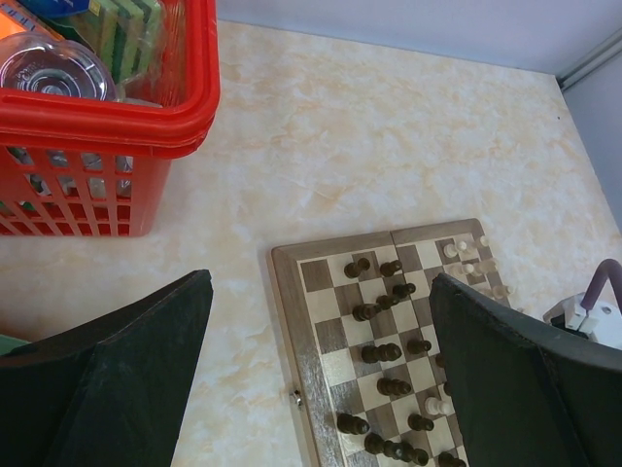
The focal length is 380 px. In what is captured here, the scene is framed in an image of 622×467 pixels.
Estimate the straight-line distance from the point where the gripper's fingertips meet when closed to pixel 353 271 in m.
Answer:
0.251

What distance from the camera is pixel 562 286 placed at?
1.812 ft

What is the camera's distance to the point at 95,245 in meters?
0.349

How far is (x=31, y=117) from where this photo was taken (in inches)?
5.36

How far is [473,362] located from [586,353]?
3.6cm

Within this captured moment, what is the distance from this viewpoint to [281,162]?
17.69 inches

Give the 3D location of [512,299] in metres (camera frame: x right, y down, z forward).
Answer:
(0.266, 0.088, 0.509)

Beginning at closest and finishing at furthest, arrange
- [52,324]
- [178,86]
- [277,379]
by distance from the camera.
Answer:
[178,86]
[52,324]
[277,379]

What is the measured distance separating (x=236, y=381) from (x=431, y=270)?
246 millimetres

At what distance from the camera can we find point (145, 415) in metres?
0.095

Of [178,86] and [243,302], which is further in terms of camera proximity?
[243,302]

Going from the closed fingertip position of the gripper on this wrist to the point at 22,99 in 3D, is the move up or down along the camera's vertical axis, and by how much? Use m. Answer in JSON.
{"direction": "up", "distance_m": 0.067}

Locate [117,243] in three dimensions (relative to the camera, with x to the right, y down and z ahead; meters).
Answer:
(-0.188, 0.009, 0.356)

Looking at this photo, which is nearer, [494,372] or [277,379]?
[494,372]

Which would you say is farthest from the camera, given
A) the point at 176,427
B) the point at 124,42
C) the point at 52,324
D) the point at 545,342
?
the point at 52,324

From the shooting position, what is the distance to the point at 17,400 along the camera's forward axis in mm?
56

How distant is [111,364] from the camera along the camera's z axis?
0.080 meters

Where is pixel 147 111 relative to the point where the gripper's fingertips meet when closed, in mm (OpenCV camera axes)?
(-68, -68, 1)

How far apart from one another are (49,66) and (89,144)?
0.192 ft

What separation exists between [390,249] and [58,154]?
0.329 metres

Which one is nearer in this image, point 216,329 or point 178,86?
point 178,86

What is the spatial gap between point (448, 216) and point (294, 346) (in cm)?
28.5

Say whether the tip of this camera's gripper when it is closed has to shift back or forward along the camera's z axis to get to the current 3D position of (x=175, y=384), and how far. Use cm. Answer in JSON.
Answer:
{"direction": "back", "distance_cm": 3.5}

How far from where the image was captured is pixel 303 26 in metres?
0.529

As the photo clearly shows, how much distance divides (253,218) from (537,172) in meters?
0.486

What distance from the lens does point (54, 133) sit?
0.470 ft

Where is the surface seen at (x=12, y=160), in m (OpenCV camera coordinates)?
(-0.152, -0.037, 0.187)
